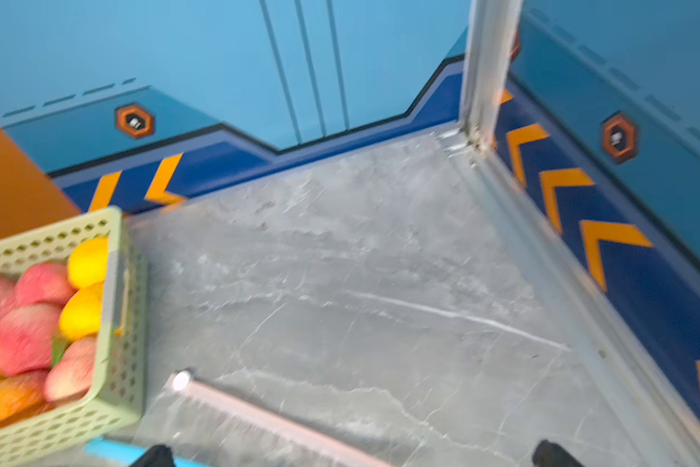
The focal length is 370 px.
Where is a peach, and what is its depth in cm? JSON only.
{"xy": [27, 330], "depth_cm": 35.6}
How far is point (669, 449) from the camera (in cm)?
30.9
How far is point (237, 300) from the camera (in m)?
0.424
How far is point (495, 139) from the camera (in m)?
0.564
